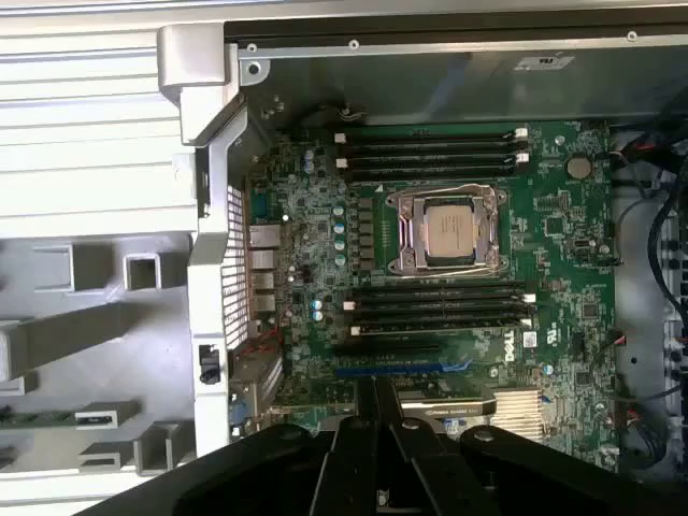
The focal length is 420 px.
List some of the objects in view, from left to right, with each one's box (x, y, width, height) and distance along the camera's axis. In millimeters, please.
- open metal computer case: [0, 2, 688, 486]; 374 mm
- green computer motherboard: [247, 121, 371, 348]; 359 mm
- silver cpu processor: [386, 184, 119, 92]; 350 mm

